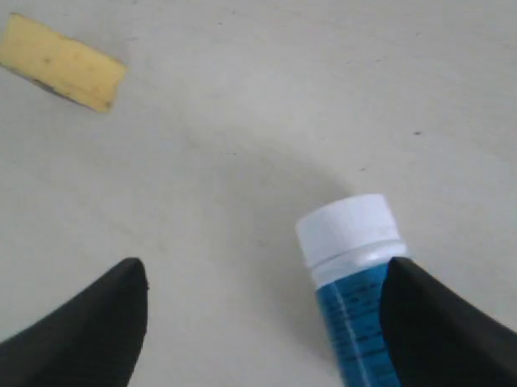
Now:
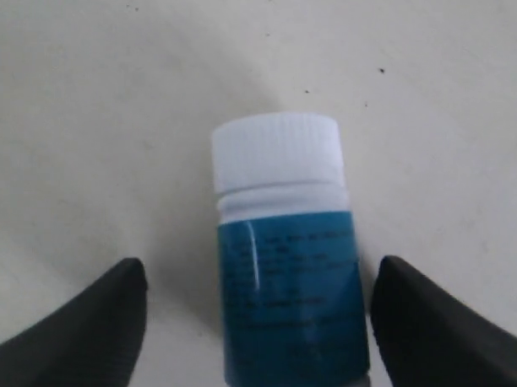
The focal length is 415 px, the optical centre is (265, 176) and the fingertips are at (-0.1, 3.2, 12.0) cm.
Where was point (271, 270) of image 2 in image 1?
[351, 316]
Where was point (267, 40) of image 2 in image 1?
[324, 141]
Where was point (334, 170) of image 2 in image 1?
[385, 230]
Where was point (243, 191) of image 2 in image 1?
[325, 262]
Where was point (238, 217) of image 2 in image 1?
[326, 281]
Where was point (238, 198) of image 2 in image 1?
[323, 268]
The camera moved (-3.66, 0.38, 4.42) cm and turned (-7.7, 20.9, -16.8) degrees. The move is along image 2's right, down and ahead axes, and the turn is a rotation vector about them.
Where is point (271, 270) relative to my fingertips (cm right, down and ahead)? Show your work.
In image 1: (351, 316)
Lens distortion: small
Corrected for the turn = (351, 316) rotated by (7.7, -20.9, 16.8) degrees = (164, 253)
Parallax in x = 164 - 271 = -107 px
Pixels from centre = 164 - 265 = -101 px
Depth = (focal length * move right - pixels from centre * move ahead) / parallax = (415 * (-3.66) - (-101) * 4.42) / (-107) = (-1518.9 - (-446.42)) / (-107) = -1072.48 / (-107) = 10.0 cm
Right of the camera = (x - centre x) * depth / focal length = (271 - 265) * 10.0 / 415 = 0.1 cm
Down from the camera = (y - centre y) * depth / focal length = (270 - 176) * 10.0 / 415 = 2.3 cm
Offset = (right, down, depth) - fingertips = (0.1, 2.3, 10.0) - (-0.1, 3.2, 12.0) = (0.2, -0.9, -2.0) cm
Between the fingers? maybe
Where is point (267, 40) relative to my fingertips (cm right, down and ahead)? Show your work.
In image 1: (324, 141)
Lens distortion: small
Corrected for the turn = (324, 141) rotated by (7.7, -20.9, 16.8) degrees = (189, 80)
Parallax in x = 189 - 267 = -78 px
Pixels from centre = 189 - 265 = -76 px
Depth = (focal length * move right - pixels from centre * move ahead) / parallax = (415 * (-3.66) - (-76) * 4.42) / (-78) = (-1518.9 - (-335.92)) / (-78) = -1182.98 / (-78) = 15.2 cm
Right of the camera = (x - centre x) * depth / focal length = (267 - 265) * 15.2 / 415 = 0.1 cm
Down from the camera = (y - centre y) * depth / focal length = (40 - 176) * 15.2 / 415 = -5.0 cm
Offset = (right, down, depth) - fingertips = (0.1, -5.0, 15.2) - (-0.1, 3.2, 12.0) = (0.2, -8.2, 3.2) cm
Between the fingers? no
